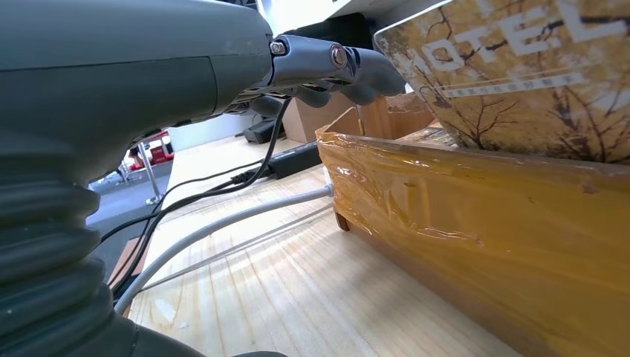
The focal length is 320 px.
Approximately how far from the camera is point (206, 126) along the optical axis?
1.457 meters
